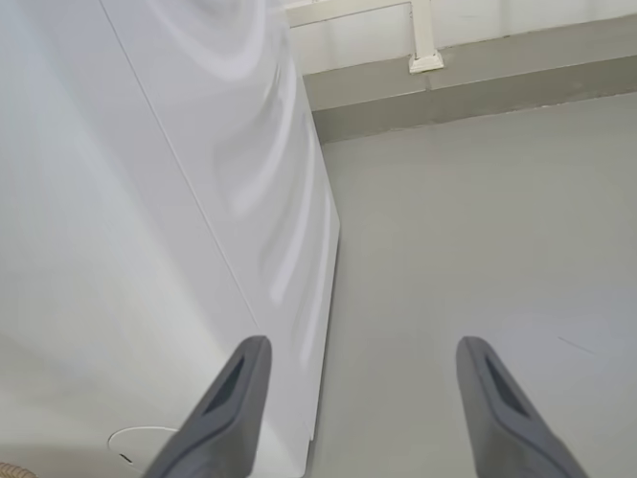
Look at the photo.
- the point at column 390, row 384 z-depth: 19.5 inches
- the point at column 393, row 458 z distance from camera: 16.9 inches
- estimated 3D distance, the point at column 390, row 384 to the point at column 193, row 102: 13.6 inches
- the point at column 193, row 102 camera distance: 12.0 inches
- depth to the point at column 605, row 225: 23.4 inches
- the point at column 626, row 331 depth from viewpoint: 18.3 inches
